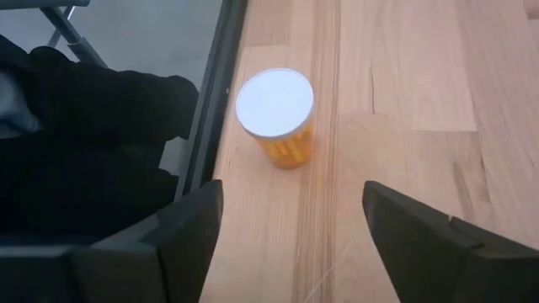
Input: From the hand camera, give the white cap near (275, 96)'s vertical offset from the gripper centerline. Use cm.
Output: 2.9 cm up.
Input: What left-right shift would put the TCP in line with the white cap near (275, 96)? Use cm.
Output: 0.6 cm left.
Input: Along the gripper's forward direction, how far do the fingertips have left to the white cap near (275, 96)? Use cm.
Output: 6.7 cm.
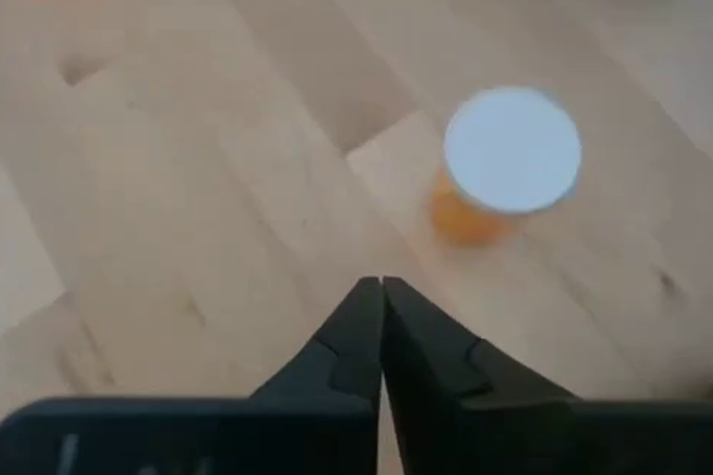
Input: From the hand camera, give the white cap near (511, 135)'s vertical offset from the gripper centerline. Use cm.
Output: 2.7 cm up.
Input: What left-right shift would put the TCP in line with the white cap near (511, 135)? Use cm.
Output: 4.8 cm right.
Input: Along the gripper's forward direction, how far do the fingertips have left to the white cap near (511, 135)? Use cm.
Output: 6.6 cm.
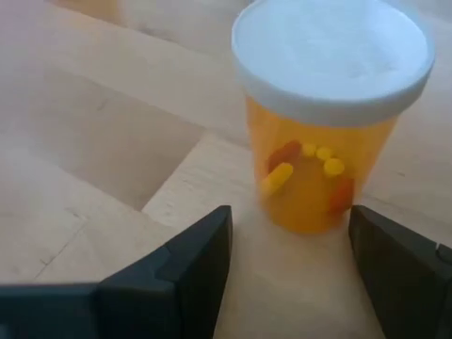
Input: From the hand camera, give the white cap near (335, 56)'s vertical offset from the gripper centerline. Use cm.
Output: 5.6 cm up.
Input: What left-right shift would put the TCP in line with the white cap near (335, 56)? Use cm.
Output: 0.4 cm right.
